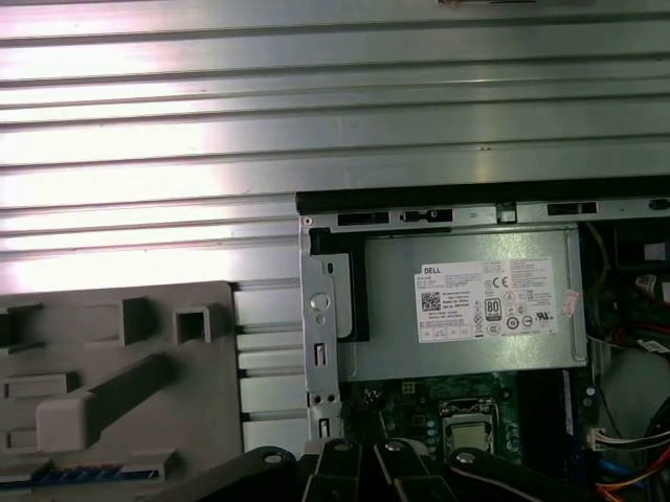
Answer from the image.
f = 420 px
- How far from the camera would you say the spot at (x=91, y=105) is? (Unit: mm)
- I'd estimate 383 mm.
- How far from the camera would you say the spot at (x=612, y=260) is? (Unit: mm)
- I'd estimate 232 mm.
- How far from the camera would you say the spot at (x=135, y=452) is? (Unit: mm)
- I'd estimate 365 mm.
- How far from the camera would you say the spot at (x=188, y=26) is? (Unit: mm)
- I'd estimate 387 mm.
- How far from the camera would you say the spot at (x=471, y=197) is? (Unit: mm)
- I'd estimate 216 mm.
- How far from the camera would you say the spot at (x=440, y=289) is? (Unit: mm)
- I'd estimate 224 mm.
